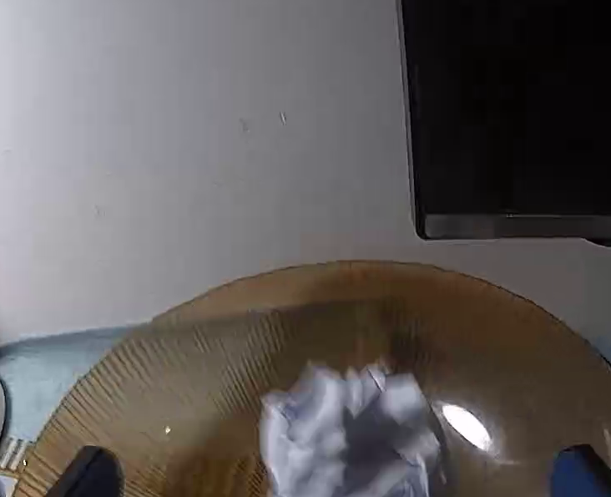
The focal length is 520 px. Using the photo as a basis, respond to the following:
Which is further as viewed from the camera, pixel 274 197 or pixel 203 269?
pixel 203 269

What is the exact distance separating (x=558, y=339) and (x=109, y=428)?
0.756ft

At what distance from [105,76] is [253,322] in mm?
161

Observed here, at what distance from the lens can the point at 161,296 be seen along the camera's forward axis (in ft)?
1.094

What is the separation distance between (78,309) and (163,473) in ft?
0.507

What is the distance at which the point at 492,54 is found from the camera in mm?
109

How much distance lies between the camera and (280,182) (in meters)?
0.274

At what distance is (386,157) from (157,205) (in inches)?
5.26

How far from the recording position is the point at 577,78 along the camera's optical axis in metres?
0.107

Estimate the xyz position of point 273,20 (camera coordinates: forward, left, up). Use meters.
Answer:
(0.225, 0.016, 0.107)

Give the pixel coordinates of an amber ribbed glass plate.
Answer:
(536, 378)

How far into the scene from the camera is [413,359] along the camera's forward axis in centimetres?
26.3

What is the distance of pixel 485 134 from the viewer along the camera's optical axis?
11.8cm

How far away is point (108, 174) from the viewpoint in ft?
0.932

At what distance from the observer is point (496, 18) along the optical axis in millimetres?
105

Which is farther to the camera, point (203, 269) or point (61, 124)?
point (203, 269)

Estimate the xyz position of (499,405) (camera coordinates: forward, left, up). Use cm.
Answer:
(22.7, -9.4, -7.5)
